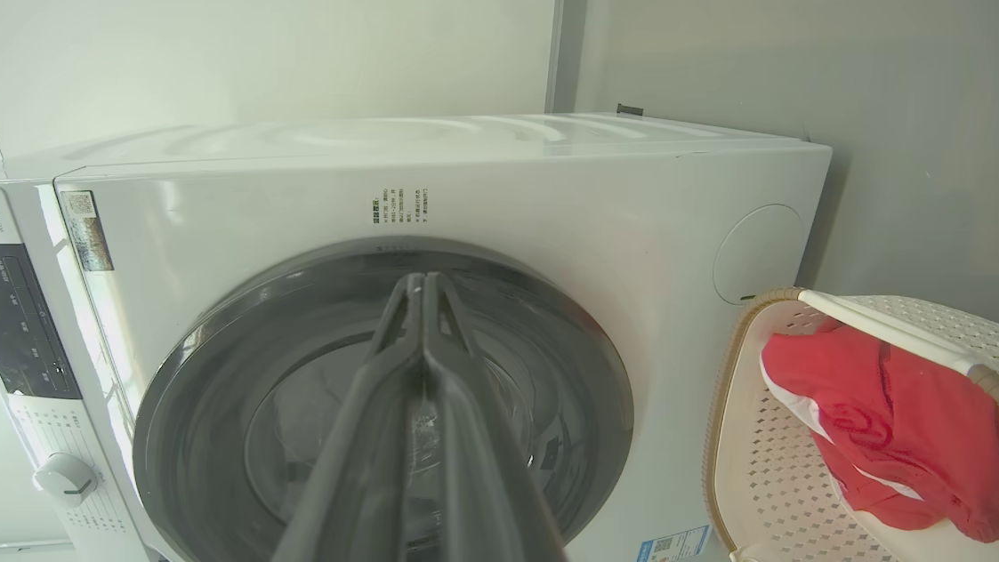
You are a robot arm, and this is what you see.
Find a washing machine. Give the pixel, then the depth in centimeters. Answer "absent" if you can't see it. [444, 180], 38.9 cm
Find a laundry basket and give the pixel. Answer "absent" if you can't see it. [732, 455]
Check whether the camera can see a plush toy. No
